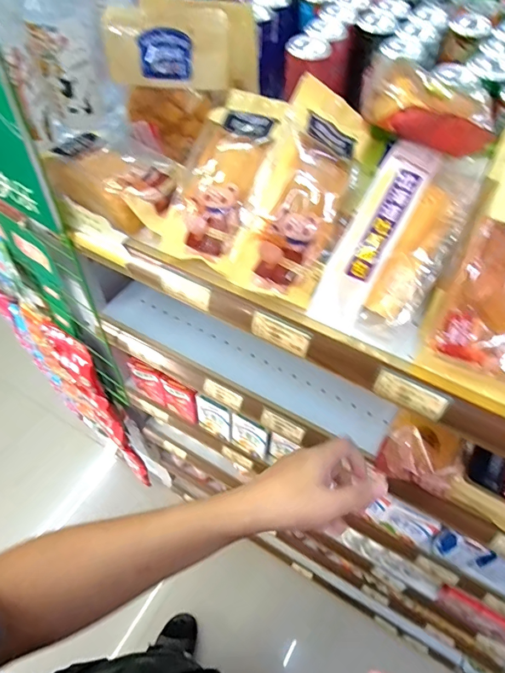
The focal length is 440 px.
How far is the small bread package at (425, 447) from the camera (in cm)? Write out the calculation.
Edge pixels: (384, 438), (462, 473)
True span ≈ 10.0 cm
Apparent span = √((462 − 384)² + (473 − 438)²) = 85 px
Depth = focal length × true span / apparent span = 440 × 10.0 / 85 = 51.8 cm
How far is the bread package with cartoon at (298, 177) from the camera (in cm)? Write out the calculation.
Edge pixels: (337, 95), (259, 293)
True span ≈ 20.3 cm
Apparent span = √((337 − 259)² + (293 − 95)²) = 213 px
Depth = focal length × true span / apparent span = 440 × 20.3 / 213 = 41.9 cm
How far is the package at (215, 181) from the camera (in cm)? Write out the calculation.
Edge pixels: (258, 94), (189, 259)
True span ≈ 18.8 cm
Apparent span = √((258 − 189)² + (259 − 94)²) = 179 px
Depth = focal length × true span / apparent span = 440 × 18.8 / 179 = 46.2 cm
